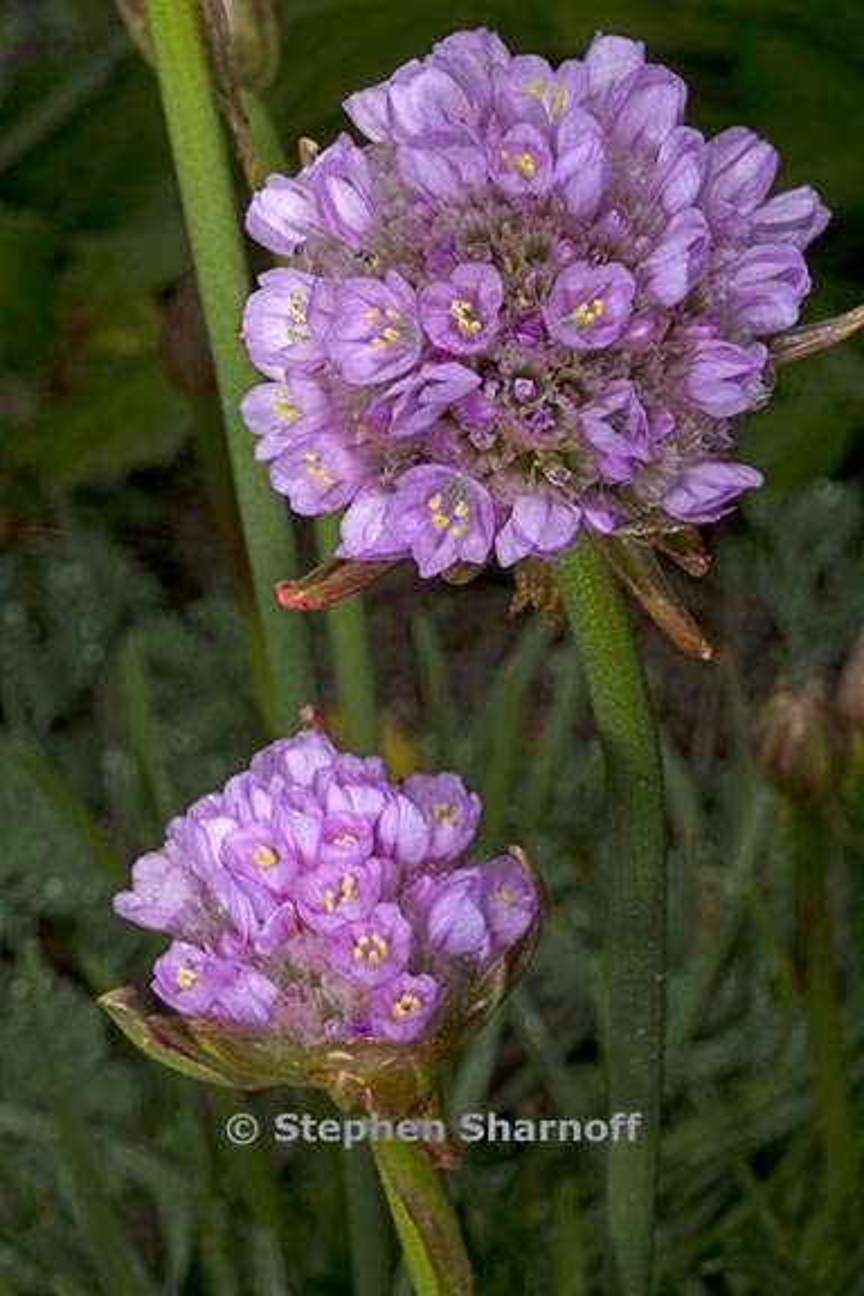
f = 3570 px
The flower bud at (327,928) measures 0.021m across.
To fit around the globular inflorescence at (518,307), the fingers should spread 0.027m.
The photo places the globular inflorescence at (518,307) at a depth of 0.161m.
The camera sees the green stem at (824,1006) at a depth of 0.211m.
